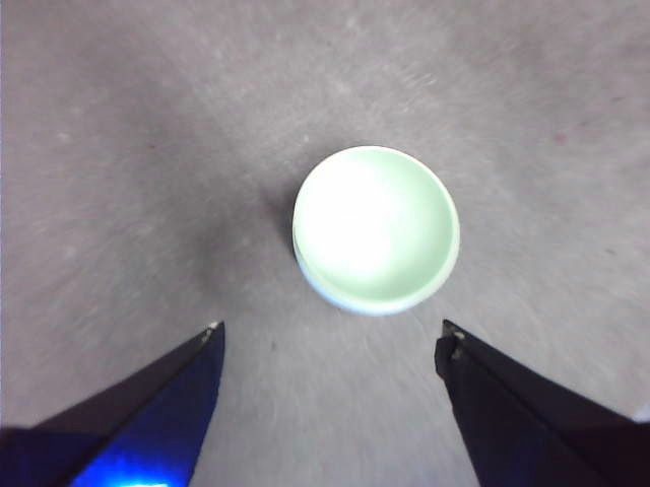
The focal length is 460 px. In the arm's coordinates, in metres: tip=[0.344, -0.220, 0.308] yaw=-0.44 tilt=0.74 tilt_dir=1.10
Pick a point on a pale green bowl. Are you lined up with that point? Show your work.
Pale green bowl: at (378, 233)
Going straight down, the gripper lands at: (323, 399)
Gap right in the picture ≈ 0.054 m
Gap up in the picture ≈ 0.157 m
Picture right, in the arm's axes = (cos(yaw), sin(yaw)) = (cos(-0.44), sin(-0.44)) = (0.905, -0.426)
Picture up, in the arm's axes = (-sin(yaw), cos(yaw)) = (0.426, 0.905)
Move = gap right · picture right + gap up · picture up = 0.054 · (0.905, -0.426) + 0.157 · (0.426, 0.905) = (0.116, 0.119) m
New position = tip + move = (0.344, -0.220) + (0.116, 0.119) = (0.460, -0.101) m
Length of the move = √(0.116² + 0.119²) = 0.166 m
Lined up (within 0.02 m)? 0.166 ≥ 0.02, so no
